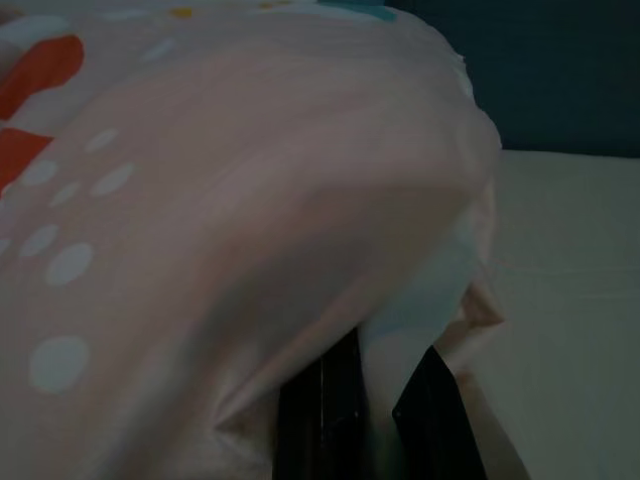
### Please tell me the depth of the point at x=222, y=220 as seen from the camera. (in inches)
3.1 in

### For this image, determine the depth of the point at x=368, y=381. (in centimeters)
7.0 cm

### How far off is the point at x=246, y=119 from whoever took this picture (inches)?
3.9 in

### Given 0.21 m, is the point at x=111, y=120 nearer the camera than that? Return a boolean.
true

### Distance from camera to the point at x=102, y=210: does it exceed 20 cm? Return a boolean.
false

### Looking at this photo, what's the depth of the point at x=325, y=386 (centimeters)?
6.9 cm

